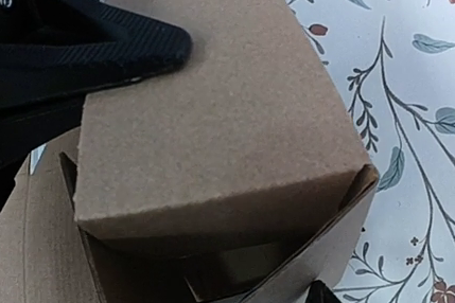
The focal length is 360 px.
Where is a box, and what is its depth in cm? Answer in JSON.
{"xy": [228, 153], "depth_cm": 6.9}
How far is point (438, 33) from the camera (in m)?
0.172
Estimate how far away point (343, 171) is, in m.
0.064
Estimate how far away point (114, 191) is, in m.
0.065
